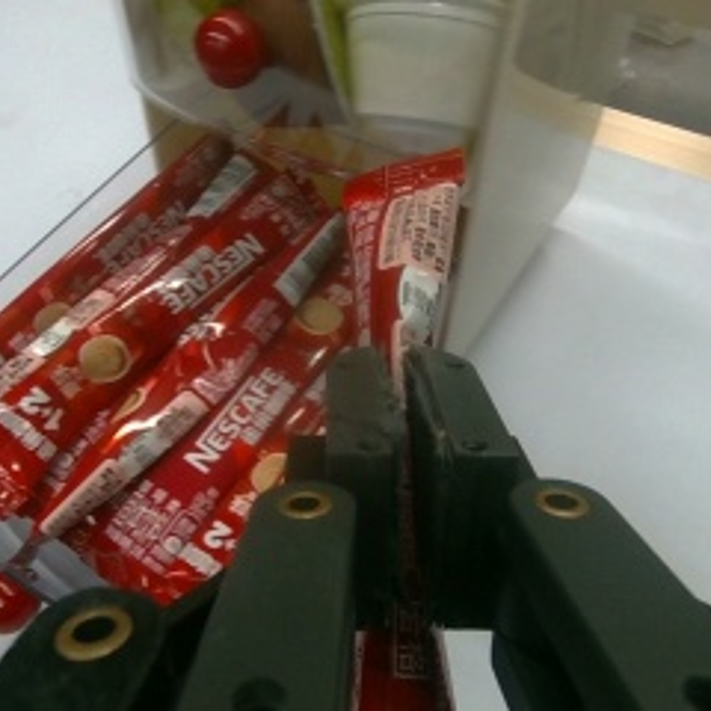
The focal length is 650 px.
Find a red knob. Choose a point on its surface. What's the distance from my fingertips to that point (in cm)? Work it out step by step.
Where the fingertips would meet: pixel (384, 392), depth ≈ 11.2 cm
Red knob: pixel (232, 54), depth ≈ 15.1 cm
Ahead = object depth - fingertip depth = 15.1 - 11.2 = 3.9 cm
Right of the fingertips ≈ -3.3 cm
Down from the fingertips ≈ -7.7 cm
Distance = √(ahead² + right² + down²) = √(3.9² + (-3.3)² + (-7.7)²) = 9.2 cm
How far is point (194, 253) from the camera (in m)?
0.20
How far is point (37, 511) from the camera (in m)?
0.17
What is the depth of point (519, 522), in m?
0.07
